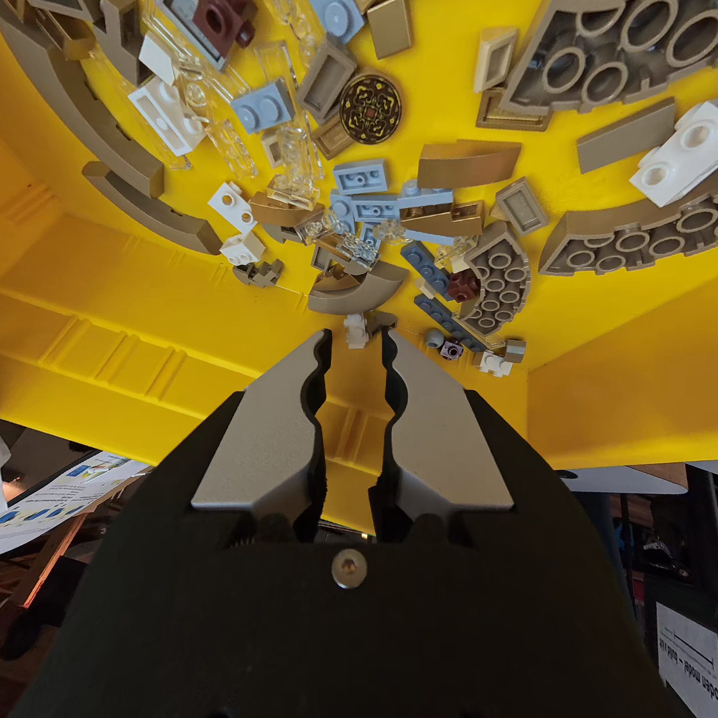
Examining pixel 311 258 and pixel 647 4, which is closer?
pixel 647 4

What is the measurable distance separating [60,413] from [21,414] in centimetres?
1.4

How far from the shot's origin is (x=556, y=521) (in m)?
0.060

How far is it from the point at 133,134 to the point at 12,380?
0.116 meters

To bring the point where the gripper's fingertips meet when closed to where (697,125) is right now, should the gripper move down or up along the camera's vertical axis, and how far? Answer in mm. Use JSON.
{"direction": "up", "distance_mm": 30}

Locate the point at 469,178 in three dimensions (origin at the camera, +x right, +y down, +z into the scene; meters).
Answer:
(0.029, -0.047, 0.079)

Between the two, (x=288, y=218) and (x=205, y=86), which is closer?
(x=205, y=86)

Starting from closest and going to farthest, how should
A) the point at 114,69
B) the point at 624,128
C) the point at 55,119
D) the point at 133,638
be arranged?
the point at 133,638 → the point at 624,128 → the point at 114,69 → the point at 55,119

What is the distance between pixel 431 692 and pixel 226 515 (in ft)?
0.146

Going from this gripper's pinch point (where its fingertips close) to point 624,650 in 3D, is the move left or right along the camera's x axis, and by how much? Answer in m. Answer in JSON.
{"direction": "right", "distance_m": 0.040}

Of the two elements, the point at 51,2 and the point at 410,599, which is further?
the point at 51,2

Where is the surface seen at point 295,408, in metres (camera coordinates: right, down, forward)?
(-0.018, 0.015, 0.088)

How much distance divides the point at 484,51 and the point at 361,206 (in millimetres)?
49

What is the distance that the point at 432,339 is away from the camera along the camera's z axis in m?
0.151

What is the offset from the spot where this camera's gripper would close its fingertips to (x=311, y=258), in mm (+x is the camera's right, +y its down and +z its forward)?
(-20, -29, -23)

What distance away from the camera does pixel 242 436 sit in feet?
0.261

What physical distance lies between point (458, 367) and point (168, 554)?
14.1 centimetres

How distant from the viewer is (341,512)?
0.439ft

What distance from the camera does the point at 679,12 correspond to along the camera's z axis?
0.049 meters

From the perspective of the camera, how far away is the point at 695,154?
0.198ft

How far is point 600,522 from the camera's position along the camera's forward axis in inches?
27.17

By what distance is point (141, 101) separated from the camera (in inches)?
3.26

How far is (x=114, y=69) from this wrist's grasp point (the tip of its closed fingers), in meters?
0.118

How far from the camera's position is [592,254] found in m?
0.086

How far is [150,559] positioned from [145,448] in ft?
0.305

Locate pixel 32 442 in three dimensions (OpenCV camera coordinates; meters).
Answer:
(-4.977, 1.275, 4.595)

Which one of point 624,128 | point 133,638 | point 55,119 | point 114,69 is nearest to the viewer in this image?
point 133,638
